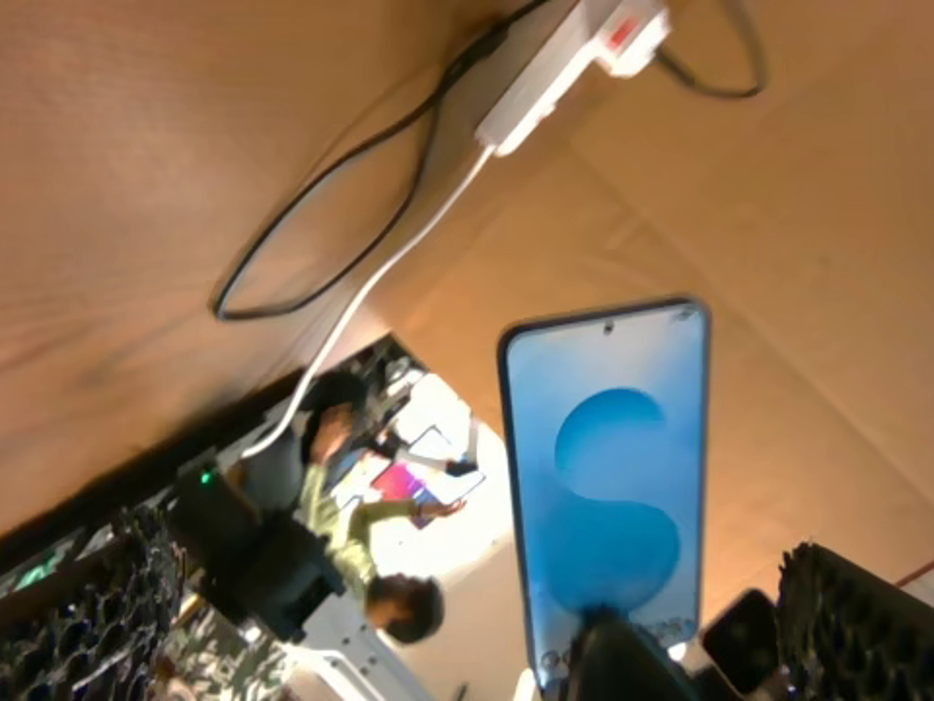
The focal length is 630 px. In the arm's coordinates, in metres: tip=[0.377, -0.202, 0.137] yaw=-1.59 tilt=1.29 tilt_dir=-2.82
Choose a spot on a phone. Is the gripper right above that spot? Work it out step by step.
Phone: at (604, 368)
Where the gripper would land: left of the image
Error right in the image: about 0.049 m
Error up in the image: about -0.129 m
Image right, in the arm's axes = (cos(yaw), sin(yaw)) = (cos(-1.59), sin(-1.59)) = (-0.019, -1.000)
Image up, in the arm's axes = (-sin(yaw), cos(yaw)) = (1.000, -0.019)
Move = error right * image right + error up * image up = 0.049 * (-0.019, -1.000) + (-0.129) * (1.000, -0.019) = (-0.130, -0.047) m
Goal = tip + move = (0.377, -0.202) + (-0.130, -0.047) = (0.247, -0.249) m
Length of the move = sqrt((-0.130)^2 + (-0.047)^2) = 0.138 m
Lined up (within 0.02 m)? 0.138 >= 0.02, so no
